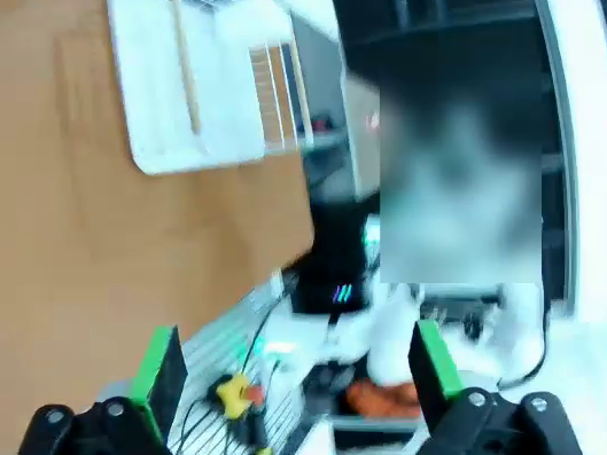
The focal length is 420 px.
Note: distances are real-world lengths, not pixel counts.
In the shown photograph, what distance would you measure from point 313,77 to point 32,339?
138.0 cm

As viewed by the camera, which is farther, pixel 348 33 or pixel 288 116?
pixel 348 33

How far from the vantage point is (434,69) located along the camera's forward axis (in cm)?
426.3

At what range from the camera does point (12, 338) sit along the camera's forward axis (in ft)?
1.201

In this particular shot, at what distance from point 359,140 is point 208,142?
4.548ft

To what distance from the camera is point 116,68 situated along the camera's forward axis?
0.548 metres

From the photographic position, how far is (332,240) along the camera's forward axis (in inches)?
83.73

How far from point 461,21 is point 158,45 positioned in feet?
14.075

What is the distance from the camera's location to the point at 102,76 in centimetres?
52.3

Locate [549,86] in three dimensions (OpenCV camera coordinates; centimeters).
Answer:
(256.6, -144.6, 363.7)

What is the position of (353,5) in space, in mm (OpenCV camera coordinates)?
(629, -2690, 4530)

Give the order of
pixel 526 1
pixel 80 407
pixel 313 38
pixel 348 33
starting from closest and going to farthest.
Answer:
pixel 80 407
pixel 313 38
pixel 526 1
pixel 348 33

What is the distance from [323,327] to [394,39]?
4329mm

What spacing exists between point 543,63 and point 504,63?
1.426 feet

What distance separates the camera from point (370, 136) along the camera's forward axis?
227.4 cm

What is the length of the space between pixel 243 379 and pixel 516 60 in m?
4.278

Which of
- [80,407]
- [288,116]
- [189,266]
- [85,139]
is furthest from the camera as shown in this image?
[288,116]

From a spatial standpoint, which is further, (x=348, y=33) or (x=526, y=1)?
(x=348, y=33)

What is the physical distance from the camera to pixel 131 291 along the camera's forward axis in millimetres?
552

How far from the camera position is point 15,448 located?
1.103 ft

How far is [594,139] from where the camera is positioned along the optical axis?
337.6 centimetres

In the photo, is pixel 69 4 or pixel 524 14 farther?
pixel 524 14

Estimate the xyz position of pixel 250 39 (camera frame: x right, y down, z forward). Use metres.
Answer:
(-0.107, -0.387, 0.793)
